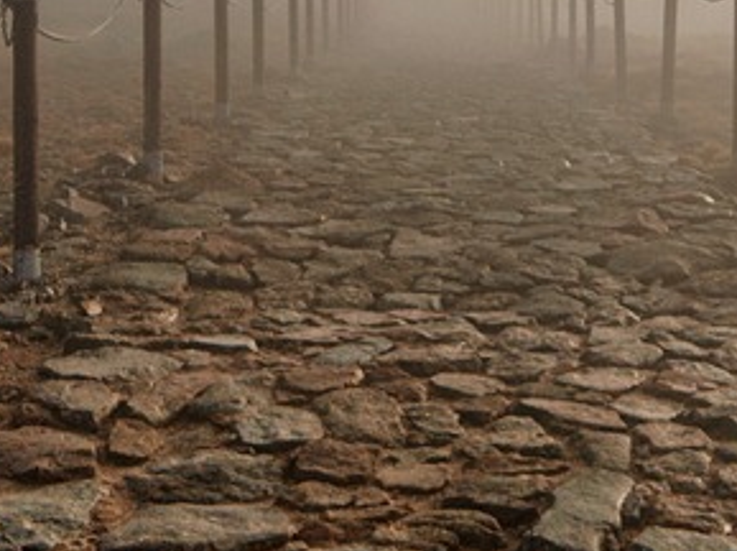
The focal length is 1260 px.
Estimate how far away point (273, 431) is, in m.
4.895
